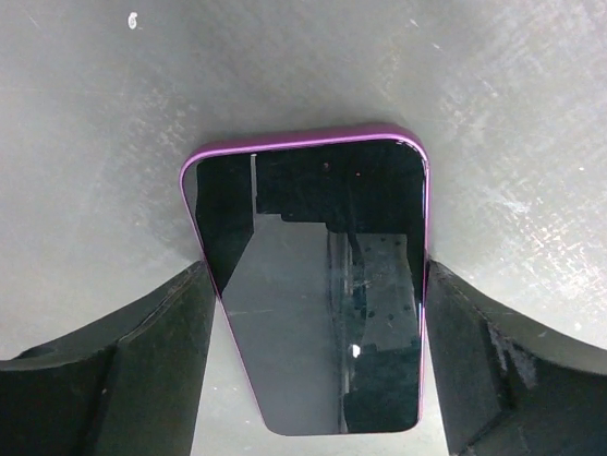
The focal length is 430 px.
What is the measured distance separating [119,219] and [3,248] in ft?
0.149

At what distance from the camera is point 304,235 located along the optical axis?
13.2cm

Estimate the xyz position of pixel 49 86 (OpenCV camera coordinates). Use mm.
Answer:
(-69, -39, 116)

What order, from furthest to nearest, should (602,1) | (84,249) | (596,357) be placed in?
(84,249) > (602,1) > (596,357)

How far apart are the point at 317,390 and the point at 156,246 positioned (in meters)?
0.089

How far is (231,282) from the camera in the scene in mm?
145

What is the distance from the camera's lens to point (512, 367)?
77 millimetres

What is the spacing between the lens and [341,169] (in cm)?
11.9

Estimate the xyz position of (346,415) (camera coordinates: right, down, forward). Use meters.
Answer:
(0.019, 0.082, 0.188)

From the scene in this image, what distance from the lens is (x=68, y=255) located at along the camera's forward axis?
0.151 metres

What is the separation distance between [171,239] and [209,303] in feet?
0.085

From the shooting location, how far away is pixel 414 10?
102mm

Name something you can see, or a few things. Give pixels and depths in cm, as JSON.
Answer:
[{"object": "phone", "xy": [312, 284], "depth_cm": 14.4}]

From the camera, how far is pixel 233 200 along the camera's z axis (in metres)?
0.126

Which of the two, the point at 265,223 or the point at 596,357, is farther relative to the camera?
the point at 265,223

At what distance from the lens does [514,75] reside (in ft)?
0.361

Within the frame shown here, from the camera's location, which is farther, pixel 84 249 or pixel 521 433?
pixel 84 249
